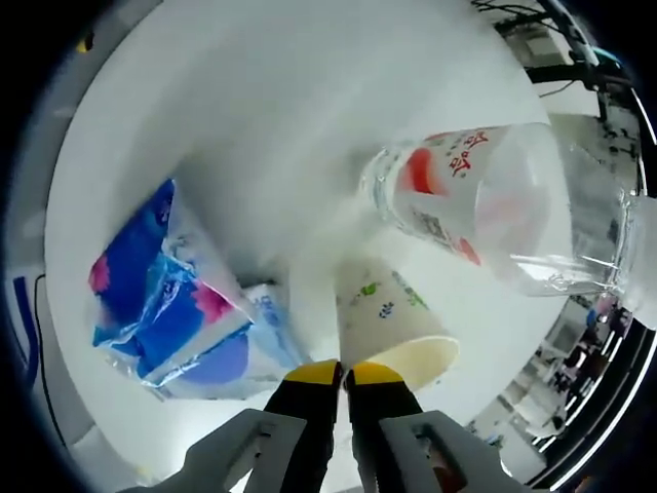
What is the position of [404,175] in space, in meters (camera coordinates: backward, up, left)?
(-0.084, 0.034, -0.028)

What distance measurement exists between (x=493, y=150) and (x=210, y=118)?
0.525 feet

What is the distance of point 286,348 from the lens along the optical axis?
15.6cm

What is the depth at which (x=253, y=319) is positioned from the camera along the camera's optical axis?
11.6 centimetres

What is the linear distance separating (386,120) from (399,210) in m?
0.093

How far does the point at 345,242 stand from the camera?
6.46 inches

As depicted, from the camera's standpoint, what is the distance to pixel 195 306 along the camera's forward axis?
4.35 inches

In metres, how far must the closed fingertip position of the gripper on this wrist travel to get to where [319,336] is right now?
0.069

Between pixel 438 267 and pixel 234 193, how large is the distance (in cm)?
19.0

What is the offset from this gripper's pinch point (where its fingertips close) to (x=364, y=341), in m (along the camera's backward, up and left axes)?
(0.030, 0.014, -0.001)

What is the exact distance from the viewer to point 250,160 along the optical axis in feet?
0.417

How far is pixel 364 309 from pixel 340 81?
15.6 centimetres

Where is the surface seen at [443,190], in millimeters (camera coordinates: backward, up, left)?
(-63, 21, -34)

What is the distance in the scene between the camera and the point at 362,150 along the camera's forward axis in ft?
0.472

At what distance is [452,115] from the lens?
0.149 metres

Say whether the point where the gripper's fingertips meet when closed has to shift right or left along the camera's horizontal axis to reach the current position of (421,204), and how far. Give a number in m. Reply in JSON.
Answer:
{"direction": "right", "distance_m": 0.020}

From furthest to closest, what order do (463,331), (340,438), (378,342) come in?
(340,438) → (463,331) → (378,342)

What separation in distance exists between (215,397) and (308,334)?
13.5 centimetres

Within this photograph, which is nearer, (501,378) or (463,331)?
(463,331)

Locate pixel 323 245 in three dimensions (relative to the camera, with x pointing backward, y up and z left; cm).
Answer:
(-16.1, 0.7, 1.1)

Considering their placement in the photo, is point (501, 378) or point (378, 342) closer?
point (378, 342)

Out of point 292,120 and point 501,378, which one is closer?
point 292,120

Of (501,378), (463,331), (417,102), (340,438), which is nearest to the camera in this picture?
(417,102)

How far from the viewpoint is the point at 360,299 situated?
122 millimetres

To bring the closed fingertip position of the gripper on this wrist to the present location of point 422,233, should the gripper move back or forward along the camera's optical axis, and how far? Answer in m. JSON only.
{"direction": "back", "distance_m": 0.037}

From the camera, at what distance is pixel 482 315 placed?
0.256 m

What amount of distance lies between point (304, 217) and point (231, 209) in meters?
0.052
